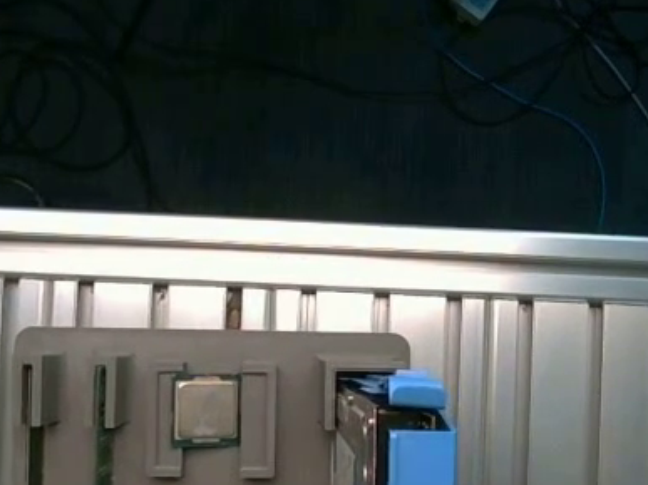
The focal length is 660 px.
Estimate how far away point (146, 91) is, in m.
1.18
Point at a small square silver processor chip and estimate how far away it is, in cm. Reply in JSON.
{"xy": [206, 400], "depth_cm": 33.8}
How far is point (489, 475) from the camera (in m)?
0.36
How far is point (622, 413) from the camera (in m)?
0.36
